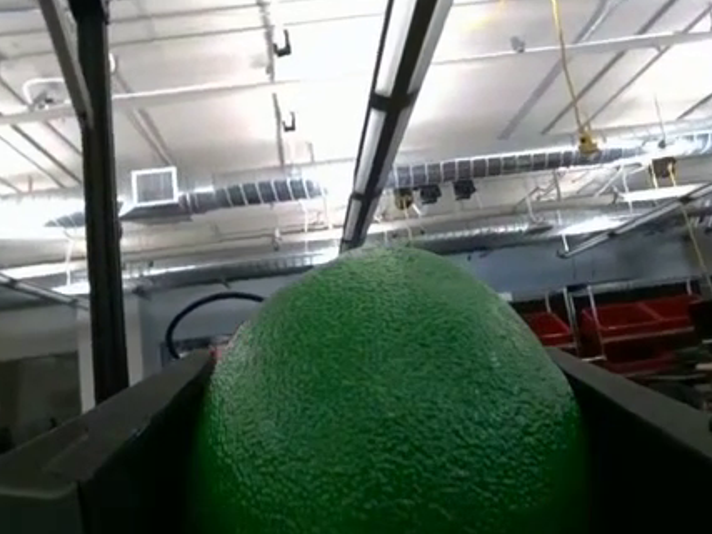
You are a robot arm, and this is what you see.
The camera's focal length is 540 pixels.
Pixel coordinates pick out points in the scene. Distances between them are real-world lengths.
range point <569, 189> to point <312, 141>: 253 cm.
range point <69, 356> to point <199, 152>: 255 cm.
range point <657, 92> to point <229, 176>: 332 cm.
depth to point <199, 152>: 412 cm.
